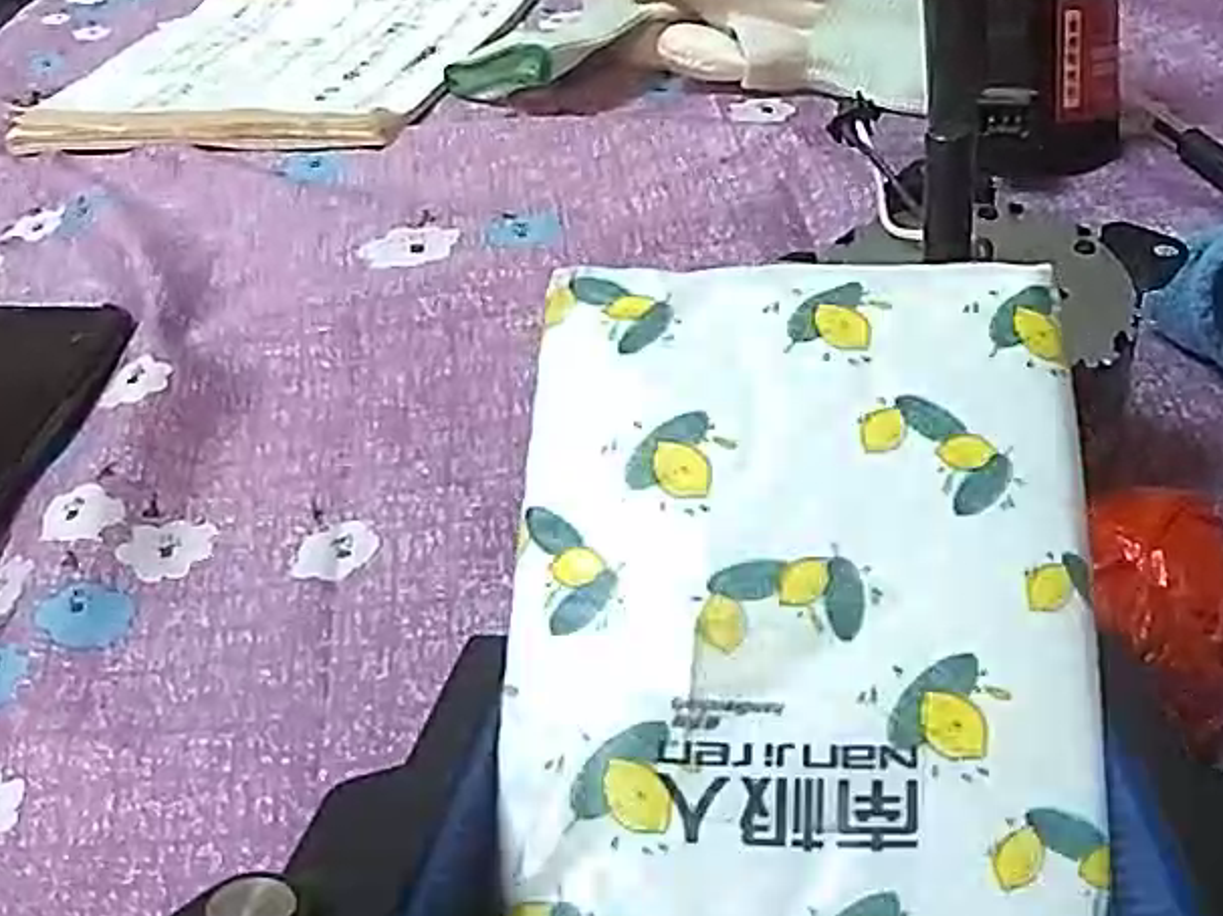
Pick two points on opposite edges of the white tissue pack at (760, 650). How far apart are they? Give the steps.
Actual size: about 5.2 cm
Opposite edges: (505, 657), (1098, 642)
Size in pixels = sqrt((1098 - 505)^2 + (657 - 642)^2) = 593 px
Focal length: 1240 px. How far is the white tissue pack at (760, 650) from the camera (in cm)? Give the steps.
Depth = focal length * actual size / size in pixels = 1240 * 5.2 / 593 = 10.9 cm
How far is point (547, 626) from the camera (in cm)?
10.6
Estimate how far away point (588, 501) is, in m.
0.11
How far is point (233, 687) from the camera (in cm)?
20.9
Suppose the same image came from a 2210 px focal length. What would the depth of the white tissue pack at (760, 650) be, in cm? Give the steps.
Depth = focal length * actual size / size in pixels = 2210 * 5.2 / 593 = 19.4 cm
